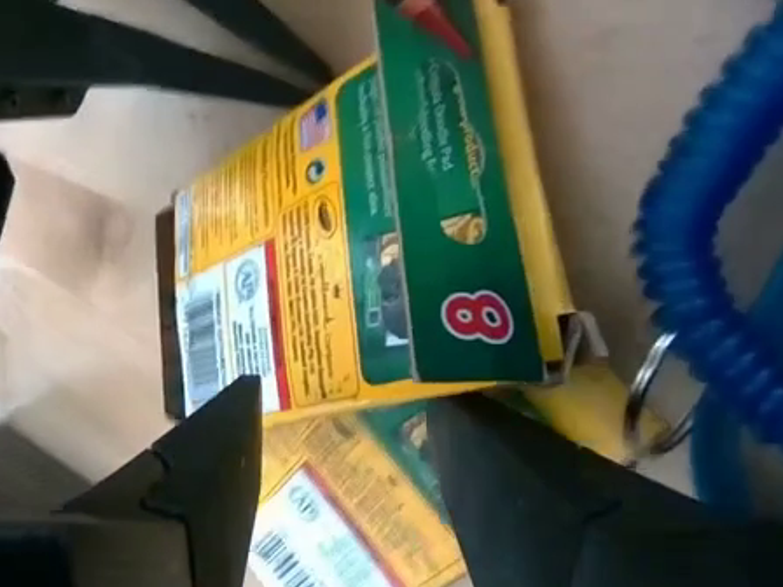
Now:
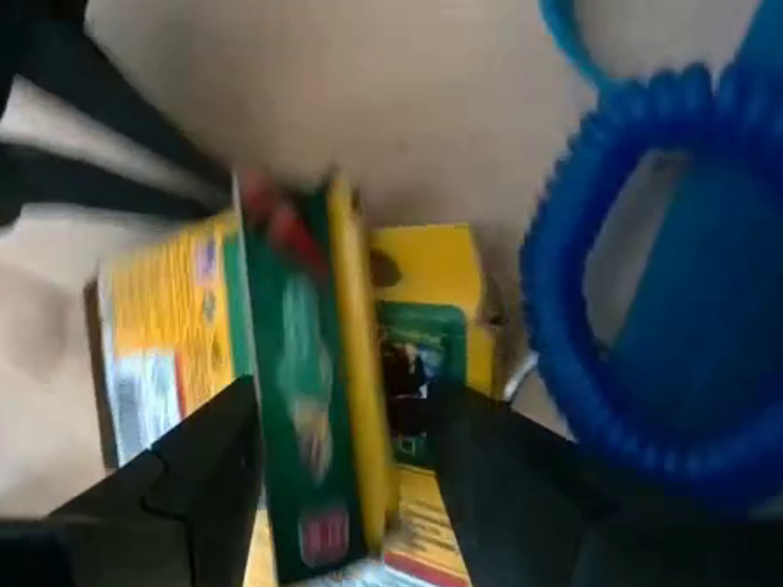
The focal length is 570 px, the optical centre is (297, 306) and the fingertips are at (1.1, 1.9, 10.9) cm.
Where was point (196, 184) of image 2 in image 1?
[284, 70]
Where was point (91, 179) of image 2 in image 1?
[164, 57]
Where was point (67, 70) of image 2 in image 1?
out of view
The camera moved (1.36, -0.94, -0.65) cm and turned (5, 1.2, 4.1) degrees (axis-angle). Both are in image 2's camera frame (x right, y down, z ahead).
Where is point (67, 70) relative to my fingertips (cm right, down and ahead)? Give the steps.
In image 1: out of view, so can't triangulate
Depth by eye ≈ 12.9 cm
Right of the camera = (x - centre x) · depth / focal length = (67 - 297) · 12.9 / 570 = -5.2 cm
Down from the camera = (y - centre y) · depth / focal length = (70 - 306) · 12.9 / 570 = -5.3 cm
From the fingertips = (right, down, depth) - fingertips = (-5.2, -5.3, 12.9) - (1.1, 1.9, 10.9) = (-6.3, -7.2, 2.0) cm
Is that point where the fingertips would close? no
